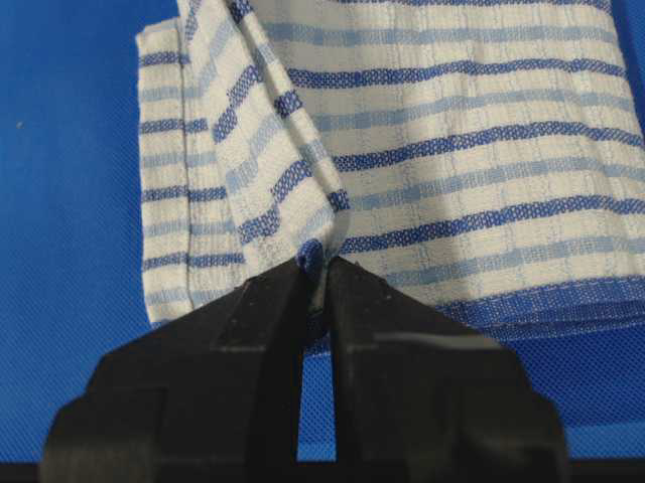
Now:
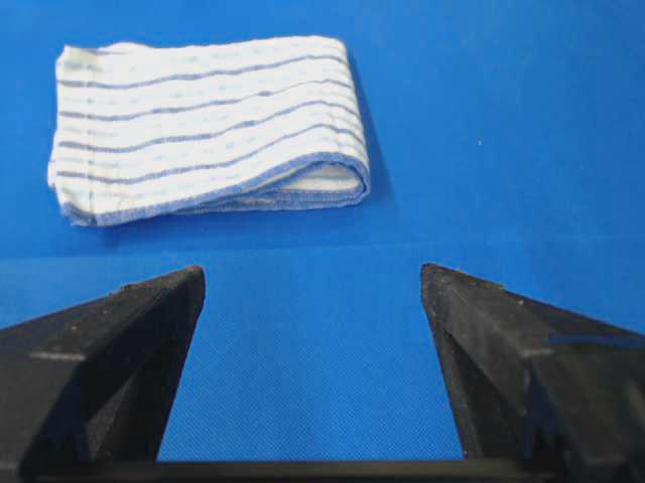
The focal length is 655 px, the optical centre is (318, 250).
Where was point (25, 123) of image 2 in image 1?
[87, 176]
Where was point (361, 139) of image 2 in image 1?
out of view
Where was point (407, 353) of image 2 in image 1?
out of view
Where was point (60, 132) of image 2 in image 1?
[145, 208]
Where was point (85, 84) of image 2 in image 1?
[165, 97]
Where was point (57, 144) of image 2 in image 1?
[145, 236]
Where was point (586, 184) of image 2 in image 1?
out of view
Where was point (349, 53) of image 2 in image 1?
out of view
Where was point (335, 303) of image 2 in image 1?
out of view
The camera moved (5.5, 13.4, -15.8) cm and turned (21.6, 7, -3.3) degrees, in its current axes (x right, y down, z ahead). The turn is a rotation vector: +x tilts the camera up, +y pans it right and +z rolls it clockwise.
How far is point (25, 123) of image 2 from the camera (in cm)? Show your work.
In image 1: (87, 176)
Lens distortion: small
Corrected for the turn = (87, 176) rotated by (-21.6, -7, 3.3) degrees = (-18, 413)
Shift in y = 413 - 123 = 290 px
Pixels from centre = 413 - 250 = 163 px
Depth = (focal length · move down - pixels from centre · move ahead) / shift = (655 · 13.4 - 163 · (-15.8)) / 290 = (8777 - (-2575.4)) / 290 = 11352.4 / 290 = 39.1 cm
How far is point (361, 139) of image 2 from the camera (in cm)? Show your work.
In image 1: out of view, so can't triangulate
Depth ≈ 36.7 cm
